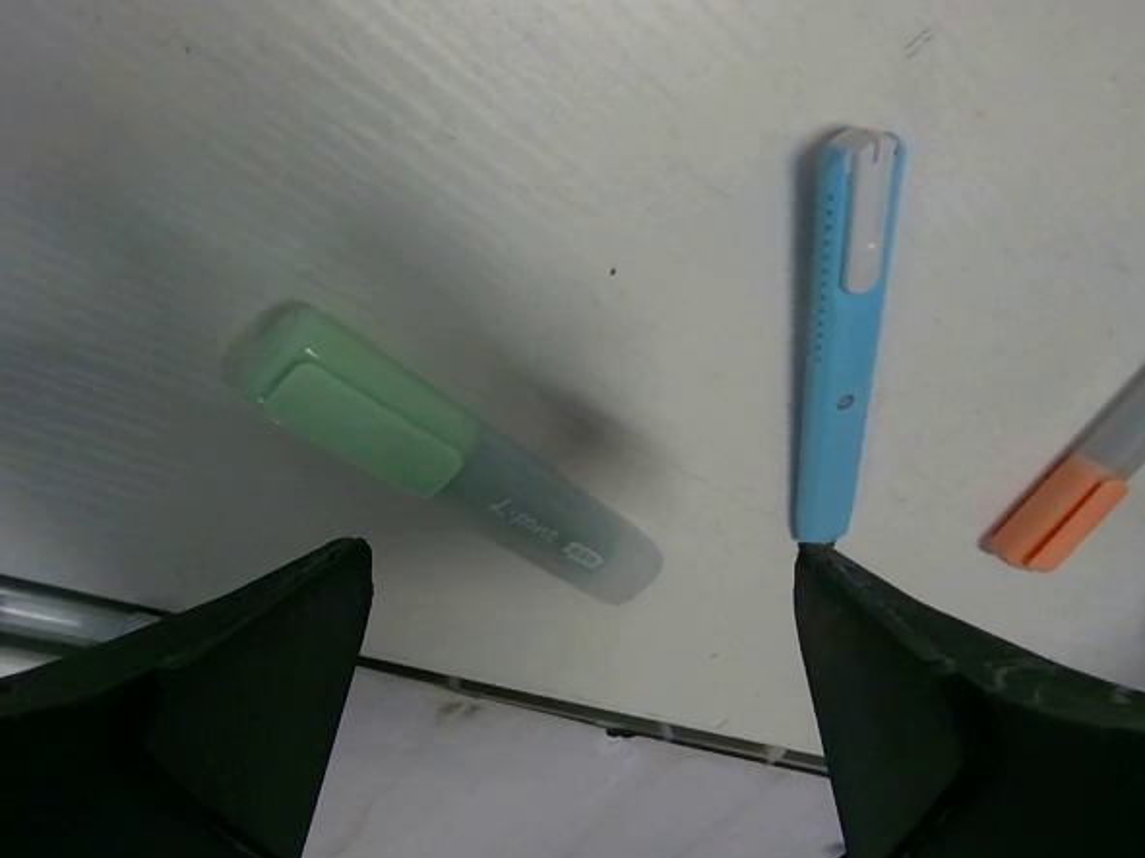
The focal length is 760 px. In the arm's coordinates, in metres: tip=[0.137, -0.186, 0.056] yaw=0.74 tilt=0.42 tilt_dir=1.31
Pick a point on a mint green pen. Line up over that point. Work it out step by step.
Mint green pen: pixel (312, 376)
Spot straight below the gripper: (518, 436)
Error right in the image: about -0.041 m
Error up in the image: about 0.032 m
Image right, in the arm's axes = (cos(yaw), sin(yaw)) = (cos(0.74), sin(0.74)) = (0.738, 0.674)
Image up, in the arm's axes = (-sin(yaw), cos(yaw)) = (-0.674, 0.738)
Move = error right * image right + error up * image up = -0.041 * (0.738, 0.674) + 0.032 * (-0.674, 0.738) = (-0.052, -0.004) m
Goal = tip + move = (0.137, -0.186) + (-0.052, -0.004) = (0.085, -0.190) m
Distance to move = sqrt((-0.052)^2 + (-0.004)^2) = 0.052 m
Lined up before moving (within 0.02 m)? 0.052 >= 0.02, so no
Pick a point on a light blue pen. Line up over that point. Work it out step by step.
Light blue pen: pixel (863, 159)
Spot straight below the gripper: (518, 436)
Error right in the image: about 0.072 m
Error up in the image: about 0.061 m
Image right, in the arm's axes = (cos(yaw), sin(yaw)) = (cos(0.74), sin(0.74)) = (0.738, 0.674)
Image up, in the arm's axes = (-sin(yaw), cos(yaw)) = (-0.674, 0.738)
Move = error right * image right + error up * image up = 0.072 * (0.738, 0.674) + 0.061 * (-0.674, 0.738) = (0.012, 0.094) m
Goal = tip + move = (0.137, -0.186) + (0.012, 0.094) = (0.149, -0.092) m
Distance to move = sqrt(0.012^2 + 0.094^2) = 0.095 m
Lined up before moving (within 0.02 m)? 0.095 >= 0.02, so no
